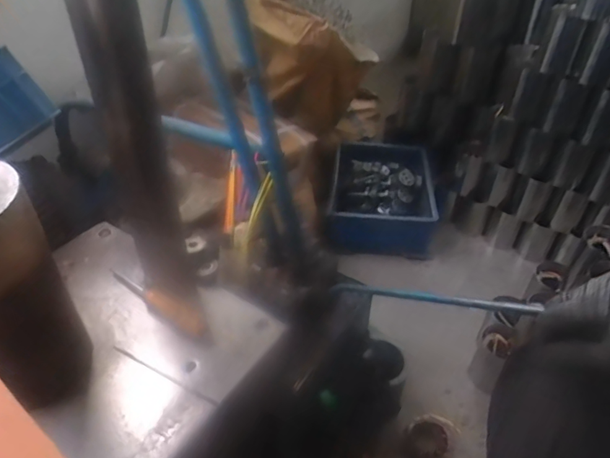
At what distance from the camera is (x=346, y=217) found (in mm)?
1299

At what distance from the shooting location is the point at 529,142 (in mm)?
1261

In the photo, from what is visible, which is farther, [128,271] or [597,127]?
[597,127]

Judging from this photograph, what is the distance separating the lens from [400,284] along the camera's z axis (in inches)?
49.39

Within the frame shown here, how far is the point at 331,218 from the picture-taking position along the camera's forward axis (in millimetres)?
1304

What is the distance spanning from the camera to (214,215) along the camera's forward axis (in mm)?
890

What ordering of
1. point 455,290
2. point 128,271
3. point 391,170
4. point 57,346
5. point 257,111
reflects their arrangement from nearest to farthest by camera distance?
point 57,346, point 257,111, point 128,271, point 455,290, point 391,170

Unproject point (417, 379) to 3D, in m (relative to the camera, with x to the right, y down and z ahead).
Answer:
(0.256, 0.341, 1.072)

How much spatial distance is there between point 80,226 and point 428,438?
0.79 metres

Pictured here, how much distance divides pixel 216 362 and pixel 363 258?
767 millimetres

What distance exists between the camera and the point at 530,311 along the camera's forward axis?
513mm

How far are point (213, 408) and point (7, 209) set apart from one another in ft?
0.99

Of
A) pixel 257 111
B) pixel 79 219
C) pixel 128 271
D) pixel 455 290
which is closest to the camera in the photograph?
pixel 257 111

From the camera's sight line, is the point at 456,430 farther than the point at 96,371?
Yes

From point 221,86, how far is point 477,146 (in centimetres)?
92.4

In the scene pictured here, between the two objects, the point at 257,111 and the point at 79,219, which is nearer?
the point at 257,111

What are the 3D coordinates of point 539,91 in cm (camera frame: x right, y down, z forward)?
(56.7, -33.3, 114.0)

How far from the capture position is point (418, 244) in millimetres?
1334

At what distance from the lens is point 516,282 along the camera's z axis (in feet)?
4.18

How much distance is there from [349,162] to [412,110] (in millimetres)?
318

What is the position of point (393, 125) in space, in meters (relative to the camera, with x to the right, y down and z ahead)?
(0.305, -0.356, 1.617)

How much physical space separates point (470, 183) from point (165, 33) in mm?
894

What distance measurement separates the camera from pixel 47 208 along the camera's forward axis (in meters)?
0.85
